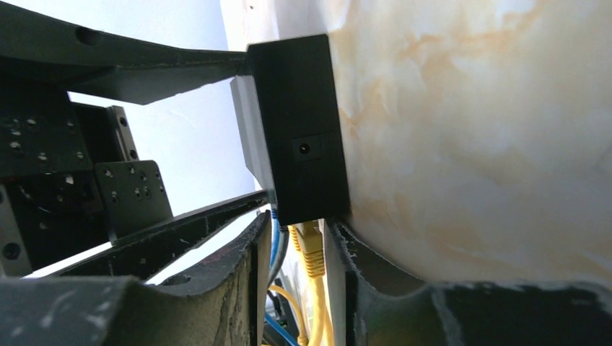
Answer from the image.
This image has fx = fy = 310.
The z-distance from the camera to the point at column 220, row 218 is 15 cm.
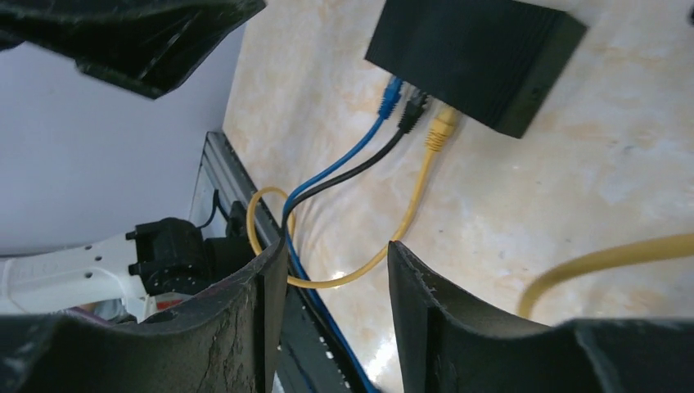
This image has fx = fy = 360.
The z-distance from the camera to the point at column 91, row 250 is 39 cm.
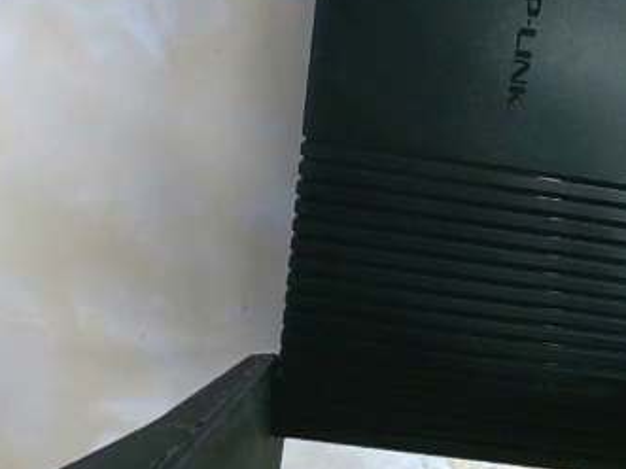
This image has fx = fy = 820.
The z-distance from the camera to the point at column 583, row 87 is 12 cm.
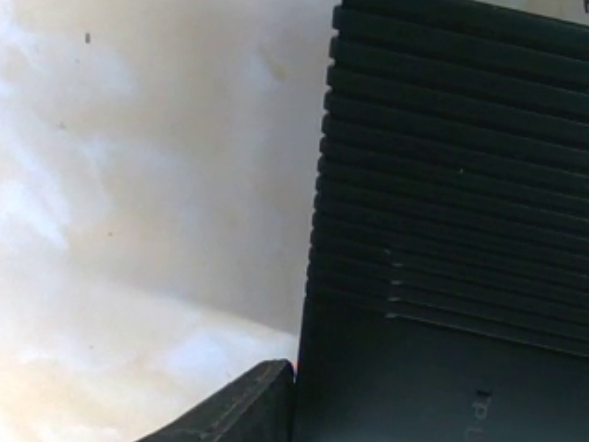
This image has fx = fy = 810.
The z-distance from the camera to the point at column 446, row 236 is 12 cm.
